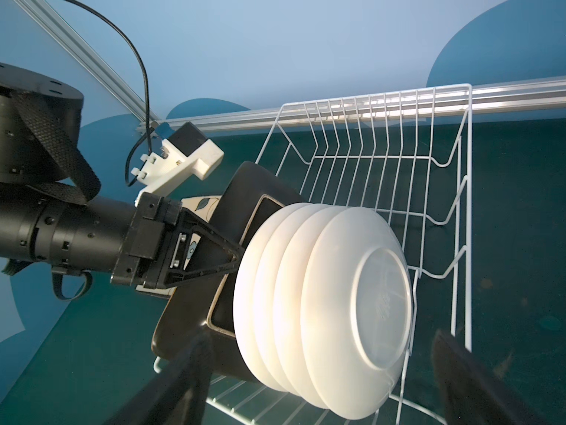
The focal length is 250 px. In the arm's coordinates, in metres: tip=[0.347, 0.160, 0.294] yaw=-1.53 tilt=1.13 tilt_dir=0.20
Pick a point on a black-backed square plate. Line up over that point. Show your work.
Black-backed square plate: pixel (235, 197)
Where the gripper would land: (382, 385)
Error right in the picture ≈ -0.117 m
Error up in the picture ≈ 0.152 m
Picture right, in the arm's axes = (cos(yaw), sin(yaw)) = (cos(-1.53), sin(-1.53)) = (0.041, -0.999)
Picture up, in the arm's axes = (-sin(yaw), cos(yaw)) = (0.999, 0.041)
Move = error right × picture right + error up × picture up = -0.117 × (0.041, -0.999) + 0.152 × (0.999, 0.041) = (0.147, 0.123) m
Goal = tip + move = (0.347, 0.160) + (0.147, 0.123) = (0.494, 0.283) m
Distance to move = √(0.147² + 0.123²) = 0.192 m
Lined up before moving (within 0.02 m)? 0.192 ≥ 0.02, so no
